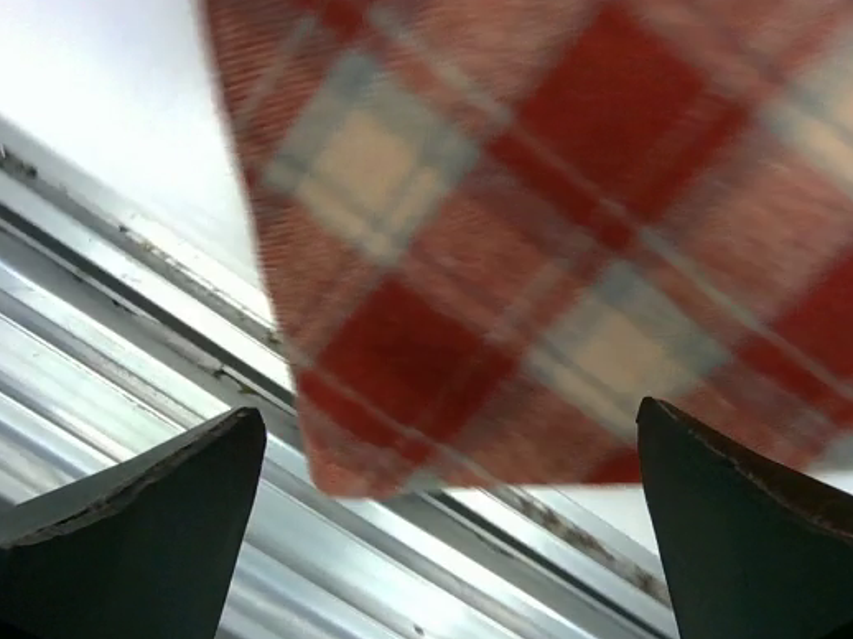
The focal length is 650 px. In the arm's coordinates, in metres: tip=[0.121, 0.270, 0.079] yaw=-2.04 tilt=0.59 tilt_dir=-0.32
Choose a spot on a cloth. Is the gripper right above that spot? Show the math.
Cloth: at (568, 178)
Spot straight below the gripper: (470, 352)
Error right in the picture ≈ 0.028 m
Error up in the picture ≈ 0.051 m
Picture right, in the arm's axes = (cos(yaw), sin(yaw)) = (cos(-2.04), sin(-2.04)) = (-0.452, -0.892)
Picture up, in the arm's axes = (-sin(yaw), cos(yaw)) = (0.892, -0.452)
Move = error right × picture right + error up × picture up = 0.028 × (-0.452, -0.892) + 0.051 × (0.892, -0.452) = (0.033, -0.048) m
New position = tip + move = (0.121, 0.270) + (0.033, -0.048) = (0.154, 0.222) m
Distance to move = √(0.033² + (-0.048)²) = 0.058 m
Lined up (within 0.02 m)? 0.058 ≥ 0.02, so no
